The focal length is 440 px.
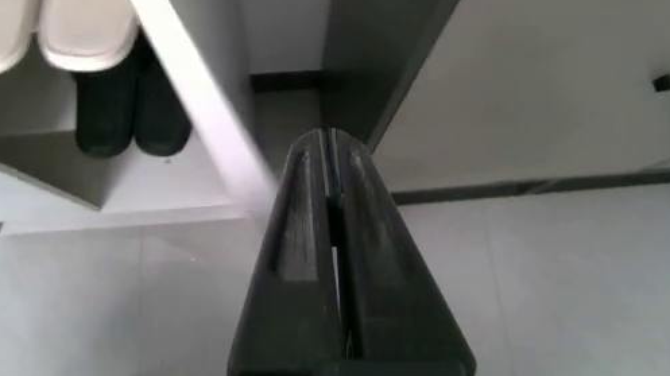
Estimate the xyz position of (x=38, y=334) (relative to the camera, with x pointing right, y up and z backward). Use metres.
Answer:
(-0.678, -0.337, -0.956)

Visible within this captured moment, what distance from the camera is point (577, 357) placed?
1.13 m

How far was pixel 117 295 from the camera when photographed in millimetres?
1010

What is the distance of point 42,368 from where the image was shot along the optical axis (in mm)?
940

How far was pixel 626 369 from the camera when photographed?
1.14 metres

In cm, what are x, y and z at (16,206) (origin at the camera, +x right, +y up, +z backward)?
(-54.9, -3.3, -71.1)

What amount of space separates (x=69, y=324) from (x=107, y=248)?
18.6 cm

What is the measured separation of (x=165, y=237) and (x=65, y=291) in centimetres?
25.8

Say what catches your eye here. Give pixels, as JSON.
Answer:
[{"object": "open door", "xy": [190, 89]}]

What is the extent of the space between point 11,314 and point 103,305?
8.07 inches

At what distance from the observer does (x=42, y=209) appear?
2.512ft

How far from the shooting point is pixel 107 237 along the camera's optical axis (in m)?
1.03

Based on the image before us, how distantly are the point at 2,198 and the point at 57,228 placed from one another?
363mm

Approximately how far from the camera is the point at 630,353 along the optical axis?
44.96 inches

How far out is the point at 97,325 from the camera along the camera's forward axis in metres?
0.98
